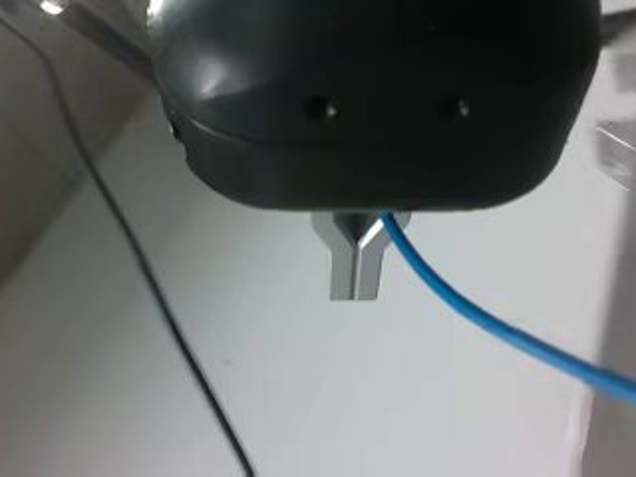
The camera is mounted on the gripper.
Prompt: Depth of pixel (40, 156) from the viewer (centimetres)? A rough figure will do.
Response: Approx. 186 centimetres.

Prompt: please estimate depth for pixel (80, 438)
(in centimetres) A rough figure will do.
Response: Approx. 124 centimetres.

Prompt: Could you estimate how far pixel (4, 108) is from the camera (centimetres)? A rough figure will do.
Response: Approx. 174 centimetres.

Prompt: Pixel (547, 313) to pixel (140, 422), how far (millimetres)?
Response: Approx. 973 millimetres.

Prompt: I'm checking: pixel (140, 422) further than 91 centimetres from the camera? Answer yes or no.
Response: Yes.

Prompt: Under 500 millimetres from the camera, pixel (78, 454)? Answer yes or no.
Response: No.

